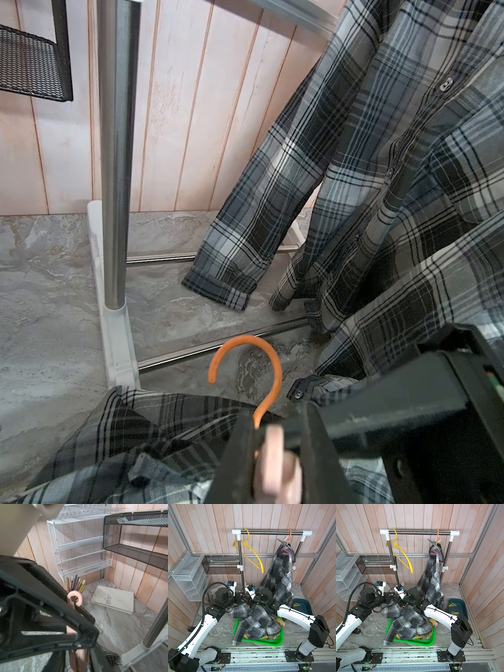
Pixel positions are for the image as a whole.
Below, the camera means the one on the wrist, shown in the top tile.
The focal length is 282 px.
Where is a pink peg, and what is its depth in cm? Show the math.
Position in the image: (274, 463)
Opposite edges: (256, 464), (300, 464)
Apparent size = 300 - 256 = 44 px
Actual size ≈ 1.0 cm
Depth = focal length × actual size / apparent size = 282 × 1.0 / 44 = 6.4 cm
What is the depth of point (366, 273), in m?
0.394
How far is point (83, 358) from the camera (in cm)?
35.6
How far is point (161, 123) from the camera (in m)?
0.451
